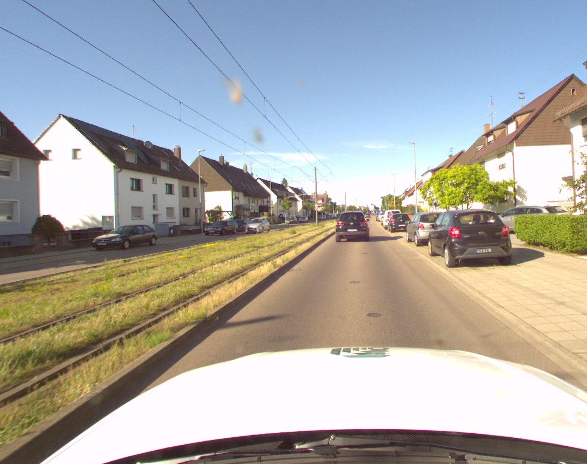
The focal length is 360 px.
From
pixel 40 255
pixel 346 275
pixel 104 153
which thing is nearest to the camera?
pixel 346 275

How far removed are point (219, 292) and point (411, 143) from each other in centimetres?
3374

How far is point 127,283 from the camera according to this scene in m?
8.80

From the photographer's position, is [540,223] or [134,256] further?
[134,256]

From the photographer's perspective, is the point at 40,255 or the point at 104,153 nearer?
the point at 40,255

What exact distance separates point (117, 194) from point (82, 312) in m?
33.4

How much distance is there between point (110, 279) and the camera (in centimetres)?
931

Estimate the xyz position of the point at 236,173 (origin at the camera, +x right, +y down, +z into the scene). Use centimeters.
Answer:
(-1108, -1214, 7762)

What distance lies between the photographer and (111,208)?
119 feet

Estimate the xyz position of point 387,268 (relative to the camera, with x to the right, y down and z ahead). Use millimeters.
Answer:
(2633, 978, 9580)

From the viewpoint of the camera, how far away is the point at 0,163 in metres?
26.6

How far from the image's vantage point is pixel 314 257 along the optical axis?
41.4 ft

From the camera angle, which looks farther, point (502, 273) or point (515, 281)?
point (502, 273)

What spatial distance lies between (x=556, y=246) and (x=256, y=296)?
9396 millimetres

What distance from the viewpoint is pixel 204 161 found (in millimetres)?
65641

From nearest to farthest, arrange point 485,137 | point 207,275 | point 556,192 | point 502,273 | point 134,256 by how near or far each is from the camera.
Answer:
1. point 502,273
2. point 207,275
3. point 134,256
4. point 556,192
5. point 485,137

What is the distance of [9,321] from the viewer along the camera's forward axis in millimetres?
6096

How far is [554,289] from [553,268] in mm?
2136

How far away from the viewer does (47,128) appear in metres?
37.2

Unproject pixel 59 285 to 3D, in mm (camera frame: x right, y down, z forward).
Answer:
(-5235, 1168, 9408)

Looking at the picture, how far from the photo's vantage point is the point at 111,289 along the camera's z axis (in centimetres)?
782

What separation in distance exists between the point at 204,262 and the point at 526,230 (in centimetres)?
1105

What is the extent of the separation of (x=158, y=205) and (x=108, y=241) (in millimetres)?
22479
